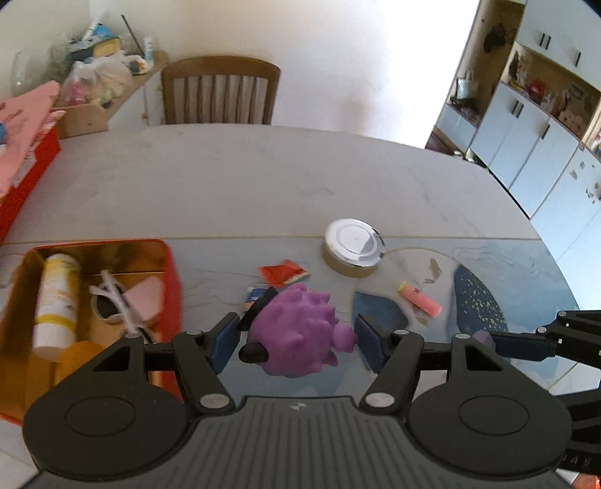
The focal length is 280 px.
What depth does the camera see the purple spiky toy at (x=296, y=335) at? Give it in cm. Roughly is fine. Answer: Roughly 12 centimetres.
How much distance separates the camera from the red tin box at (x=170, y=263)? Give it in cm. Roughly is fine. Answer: Roughly 24 centimetres.
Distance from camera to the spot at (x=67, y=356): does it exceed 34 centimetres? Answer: No.
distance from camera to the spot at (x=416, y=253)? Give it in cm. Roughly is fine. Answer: Roughly 37 centimetres.
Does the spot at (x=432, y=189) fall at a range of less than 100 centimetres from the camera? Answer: Yes.
